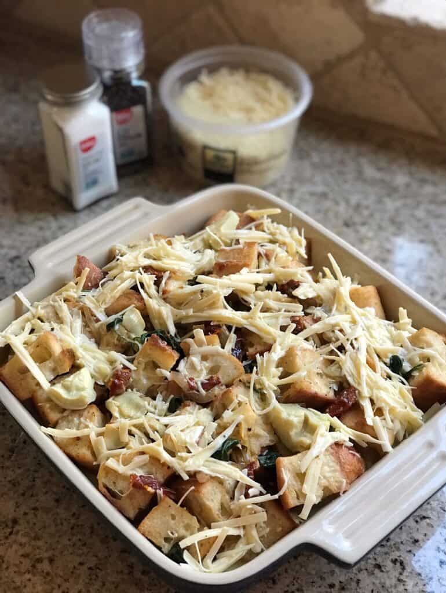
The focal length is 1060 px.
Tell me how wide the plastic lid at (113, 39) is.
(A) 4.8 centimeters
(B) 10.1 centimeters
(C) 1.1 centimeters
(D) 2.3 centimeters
(A) 4.8 centimeters

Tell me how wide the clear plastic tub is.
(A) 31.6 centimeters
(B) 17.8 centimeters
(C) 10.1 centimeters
(C) 10.1 centimeters

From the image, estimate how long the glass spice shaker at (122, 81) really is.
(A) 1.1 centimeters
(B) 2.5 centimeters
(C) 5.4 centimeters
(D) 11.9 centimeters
(D) 11.9 centimeters

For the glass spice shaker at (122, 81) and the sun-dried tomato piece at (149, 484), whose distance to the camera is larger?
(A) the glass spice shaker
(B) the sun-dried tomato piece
(A) the glass spice shaker

